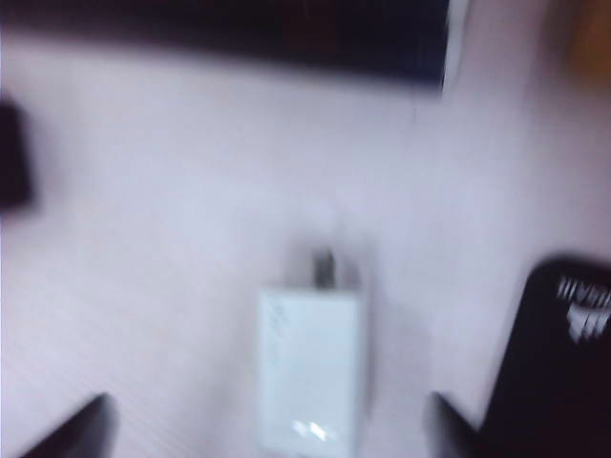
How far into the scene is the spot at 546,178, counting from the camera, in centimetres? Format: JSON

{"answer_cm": 18.7}

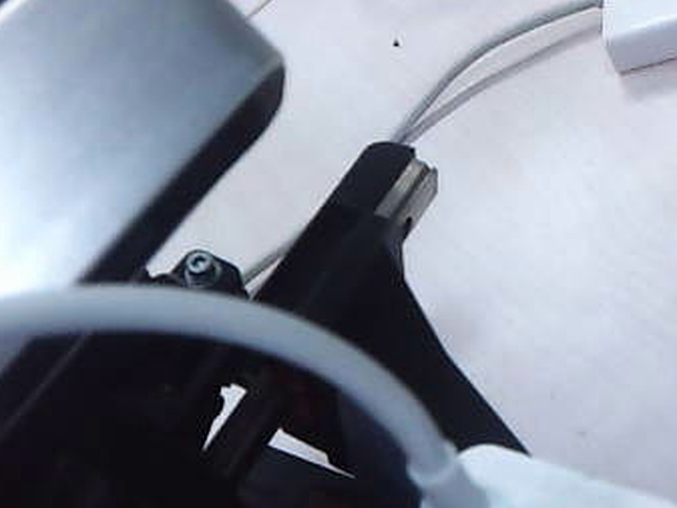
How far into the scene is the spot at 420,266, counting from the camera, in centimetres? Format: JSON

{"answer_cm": 29.5}

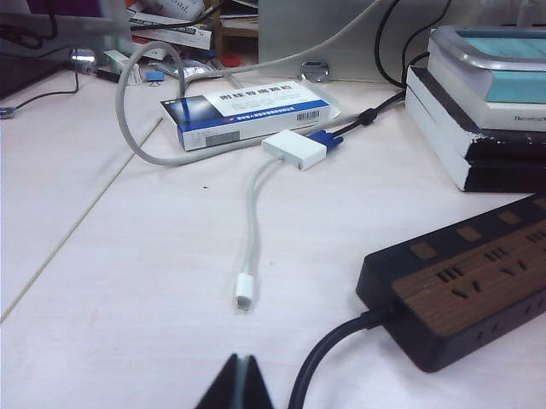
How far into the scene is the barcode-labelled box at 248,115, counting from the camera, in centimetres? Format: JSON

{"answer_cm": 45.9}

